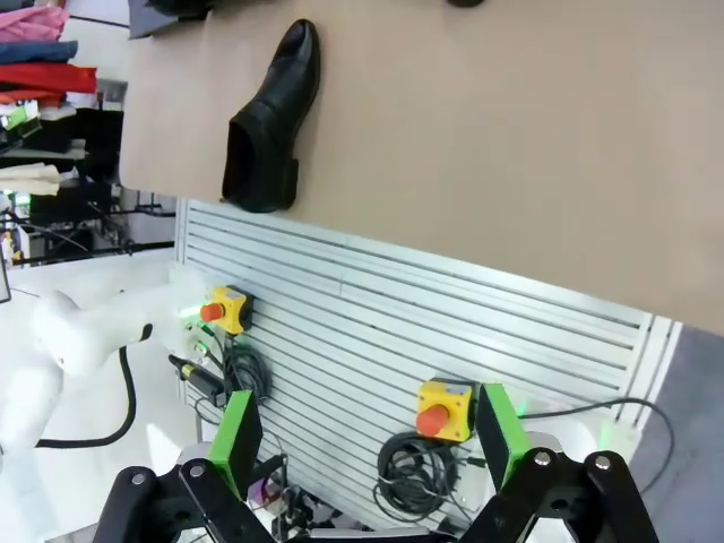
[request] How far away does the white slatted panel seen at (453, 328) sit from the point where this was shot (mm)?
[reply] 604 mm.
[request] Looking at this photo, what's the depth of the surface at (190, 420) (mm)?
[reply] 1097 mm.
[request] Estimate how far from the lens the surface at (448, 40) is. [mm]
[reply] 404 mm.
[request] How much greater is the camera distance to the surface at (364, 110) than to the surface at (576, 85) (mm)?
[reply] 137 mm.
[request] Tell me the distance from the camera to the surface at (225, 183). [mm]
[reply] 510 mm.
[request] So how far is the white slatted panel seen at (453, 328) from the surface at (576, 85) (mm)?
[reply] 384 mm.
